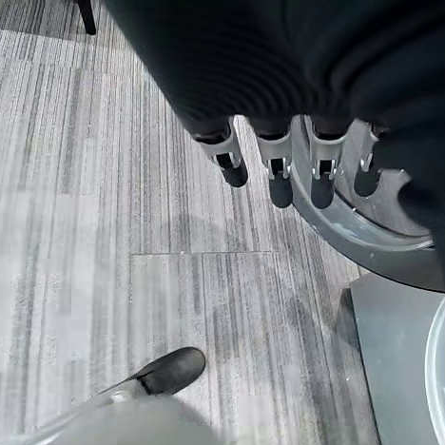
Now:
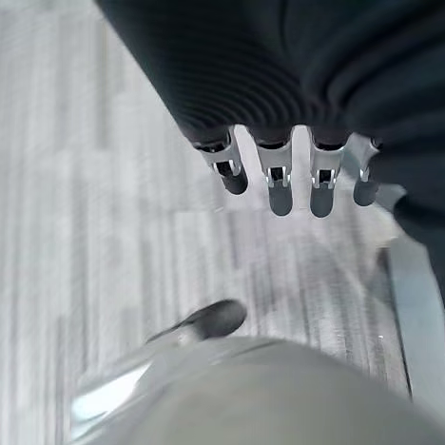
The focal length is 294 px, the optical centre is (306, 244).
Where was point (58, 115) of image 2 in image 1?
[19, 159]
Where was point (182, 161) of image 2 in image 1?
[146, 205]
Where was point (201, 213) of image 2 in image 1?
[162, 257]
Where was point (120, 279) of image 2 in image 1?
[69, 327]
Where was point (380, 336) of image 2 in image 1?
[347, 378]
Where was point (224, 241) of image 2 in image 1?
[186, 285]
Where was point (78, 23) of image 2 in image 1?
[49, 74]
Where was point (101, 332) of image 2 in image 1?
[43, 387]
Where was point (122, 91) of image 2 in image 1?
[89, 138]
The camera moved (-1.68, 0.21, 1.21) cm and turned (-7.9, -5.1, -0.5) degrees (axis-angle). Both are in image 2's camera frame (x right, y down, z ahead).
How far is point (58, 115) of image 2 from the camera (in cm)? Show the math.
Match in image 1: (19, 159)
Lens distortion: small
Without the rotation = (19, 159) rotated by (7.9, 5.1, 0.5) degrees = (55, 119)
Disparity in y = 119 - 115 = 4 px, too small to triangulate
Depth: about 49.4 cm
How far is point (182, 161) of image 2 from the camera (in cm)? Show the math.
Match in image 1: (146, 205)
Lens distortion: small
Without the rotation = (146, 205) rotated by (7.9, 5.1, 0.5) degrees = (175, 164)
Disparity in x = 175 - 182 = -7 px, too small to triangulate
Depth: about 54.1 cm
